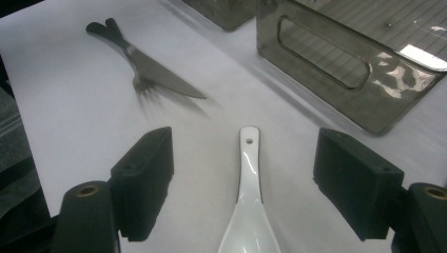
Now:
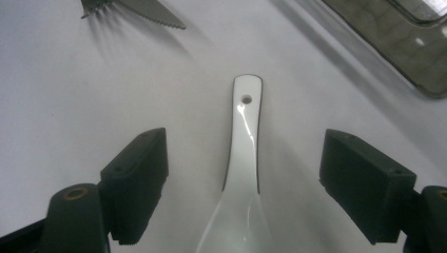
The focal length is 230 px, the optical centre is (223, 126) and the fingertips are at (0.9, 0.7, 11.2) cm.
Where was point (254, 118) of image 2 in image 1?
[255, 153]
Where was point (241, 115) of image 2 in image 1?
[246, 151]
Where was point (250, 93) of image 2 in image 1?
[251, 137]
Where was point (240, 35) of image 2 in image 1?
[242, 102]
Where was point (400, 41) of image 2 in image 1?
[347, 101]
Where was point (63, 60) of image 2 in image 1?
[118, 123]
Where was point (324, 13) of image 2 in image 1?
[296, 86]
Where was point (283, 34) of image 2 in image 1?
[271, 100]
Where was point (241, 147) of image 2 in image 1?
[247, 171]
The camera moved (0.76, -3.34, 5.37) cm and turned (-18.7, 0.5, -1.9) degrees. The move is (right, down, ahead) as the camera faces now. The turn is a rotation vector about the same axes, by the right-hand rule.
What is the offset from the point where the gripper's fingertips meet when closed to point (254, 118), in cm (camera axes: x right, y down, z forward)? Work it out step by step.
Same point in image 1: (255, 153)
Lens distortion: small
With the camera's turn undone = (255, 153) rotated by (18.7, -0.5, 1.9) degrees = (254, 78)
Parallax in y = 78 - 118 = -40 px
Pixels from centre = 78 - 126 = -48 px
Depth = (focal length * move down - pixels from centre * move ahead) / parallax = (230 * (-3.34) - (-48) * 5.37) / (-40) = (-768.2 - (-257.76)) / (-40) = -510.44 / (-40) = 12.8 cm
Right of the camera = (x - centre x) * depth / focal length = (254 - 223) * 12.8 / 230 = 1.7 cm
Down from the camera = (y - centre y) * depth / focal length = (118 - 126) * 12.8 / 230 = -0.4 cm
From the fingertips = (right, down, depth) - fingertips = (1.7, -0.4, 12.8) - (0.9, 0.7, 11.2) = (0.8, -1.1, 1.6) cm
If I closed now, would that point be between the fingertips? no
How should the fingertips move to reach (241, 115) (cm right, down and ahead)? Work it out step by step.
Same point in image 1: (246, 151)
Lens distortion: small
With the camera's turn undone = (246, 151) rotated by (18.7, -0.5, 1.9) degrees = (245, 76)
Parallax in y = 76 - 115 = -39 px
Pixels from centre = 76 - 126 = -50 px
Depth = (focal length * move down - pixels from centre * move ahead) / parallax = (230 * (-3.34) - (-50) * 5.37) / (-39) = (-768.2 - (-268.5)) / (-39) = -499.7 / (-39) = 12.8 cm
Right of the camera = (x - centre x) * depth / focal length = (241 - 223) * 12.8 / 230 = 1.0 cm
Down from the camera = (y - centre y) * depth / focal length = (115 - 126) * 12.8 / 230 = -0.6 cm
From the fingertips = (right, down, depth) - fingertips = (1.0, -0.6, 12.8) - (0.9, 0.7, 11.2) = (0.1, -1.3, 1.6) cm
If I closed now, would that point be between the fingertips? no
